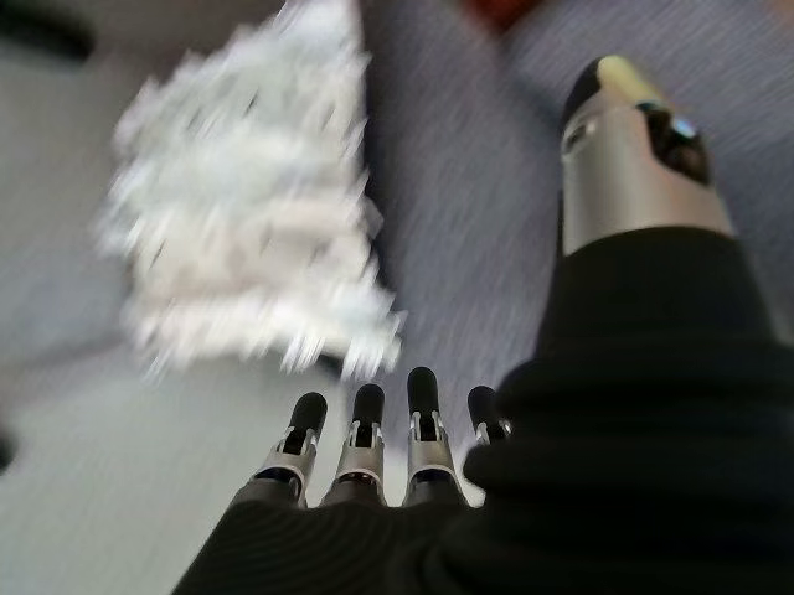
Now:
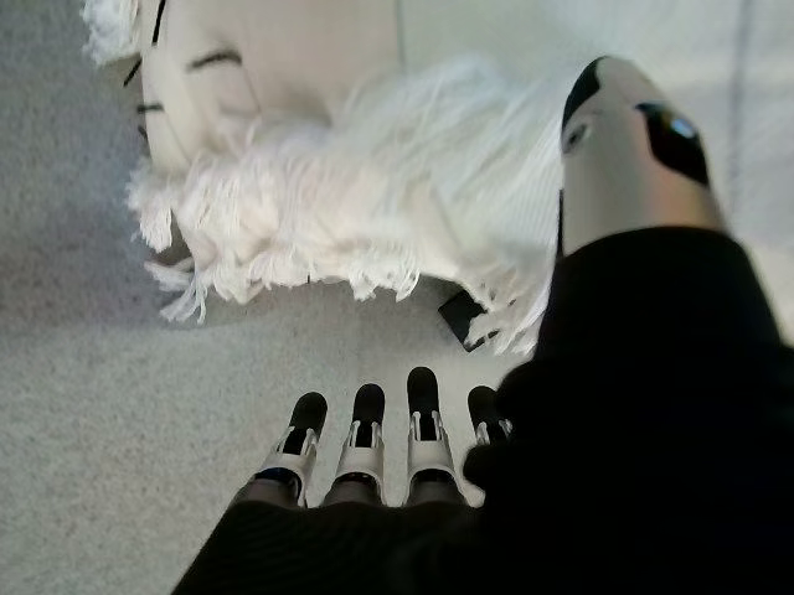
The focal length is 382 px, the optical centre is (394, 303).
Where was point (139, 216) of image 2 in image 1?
[126, 337]
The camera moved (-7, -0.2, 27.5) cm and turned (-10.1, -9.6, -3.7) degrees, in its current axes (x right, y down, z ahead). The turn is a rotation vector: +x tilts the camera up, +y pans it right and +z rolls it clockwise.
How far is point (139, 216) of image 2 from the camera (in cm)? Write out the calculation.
Same point in image 1: (126, 337)
Lens distortion: small
With the camera's turn undone = (126, 337) rotated by (10.1, 9.6, 3.7) degrees = (212, 255)
Parallax in x = 212 - 139 = 73 px
Pixels from centre = 212 - 394 = -182 px
Depth = (focal length × move right - pixels from centre × move ahead) / parallax = (382 × (-7) - (-182) × 27.5) / 73 = (-2674 - (-5005)) / 73 = 2331 / 73 = 31.9 cm
